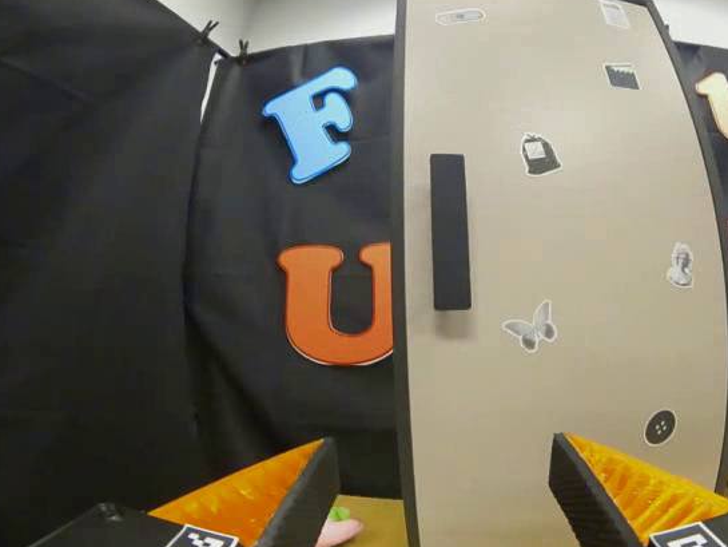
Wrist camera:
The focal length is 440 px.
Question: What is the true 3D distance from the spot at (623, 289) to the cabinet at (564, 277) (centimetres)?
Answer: approximately 6.3 centimetres

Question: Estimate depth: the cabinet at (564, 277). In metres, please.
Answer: approximately 0.355 metres

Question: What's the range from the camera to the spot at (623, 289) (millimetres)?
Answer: approximately 347 millimetres

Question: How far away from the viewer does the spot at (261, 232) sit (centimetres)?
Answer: approximately 91.0 centimetres

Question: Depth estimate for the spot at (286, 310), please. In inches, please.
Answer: approximately 33.7 inches

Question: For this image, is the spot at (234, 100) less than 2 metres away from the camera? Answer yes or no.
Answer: yes

